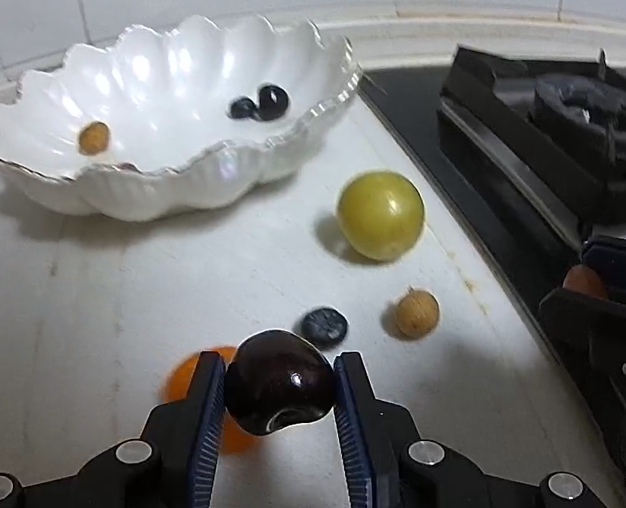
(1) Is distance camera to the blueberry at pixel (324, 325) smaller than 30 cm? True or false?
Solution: true
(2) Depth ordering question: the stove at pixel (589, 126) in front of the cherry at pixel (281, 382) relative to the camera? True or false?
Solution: false
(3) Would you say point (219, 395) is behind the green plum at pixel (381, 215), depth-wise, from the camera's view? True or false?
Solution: false
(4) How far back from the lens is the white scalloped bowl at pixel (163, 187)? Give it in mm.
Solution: 230
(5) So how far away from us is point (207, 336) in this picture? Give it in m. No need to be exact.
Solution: 0.23
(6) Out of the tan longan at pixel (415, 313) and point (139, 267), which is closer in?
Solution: tan longan at pixel (415, 313)
